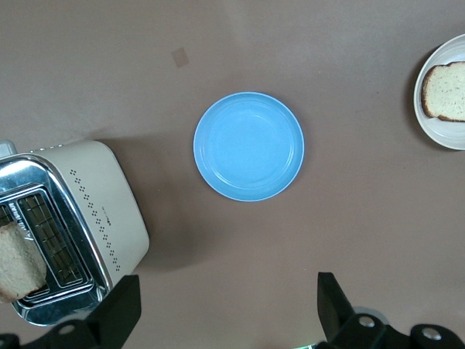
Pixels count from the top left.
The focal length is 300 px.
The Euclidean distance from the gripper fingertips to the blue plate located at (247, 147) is 0.400 meters.
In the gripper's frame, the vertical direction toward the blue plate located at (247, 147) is up.
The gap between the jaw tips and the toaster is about 0.357 meters.
